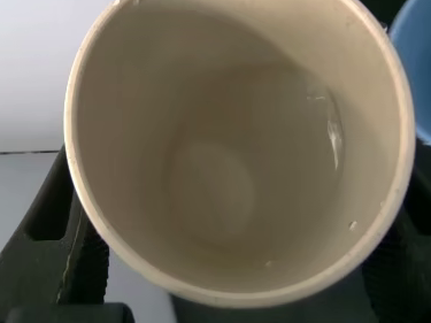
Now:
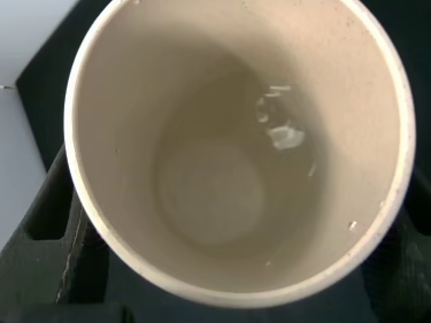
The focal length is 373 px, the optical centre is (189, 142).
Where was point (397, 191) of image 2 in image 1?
on the gripper
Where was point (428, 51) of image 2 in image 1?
out of view
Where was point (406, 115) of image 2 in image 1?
on the gripper
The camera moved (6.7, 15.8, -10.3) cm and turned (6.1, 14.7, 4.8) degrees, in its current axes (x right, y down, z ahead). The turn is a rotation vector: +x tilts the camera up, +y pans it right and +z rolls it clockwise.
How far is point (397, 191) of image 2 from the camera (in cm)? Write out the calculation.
Match in image 1: it moves with the camera, so can't triangulate
Depth ≈ 6.8 cm
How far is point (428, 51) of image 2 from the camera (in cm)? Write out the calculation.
Match in image 1: out of view, so can't triangulate
Depth ≈ 25.9 cm
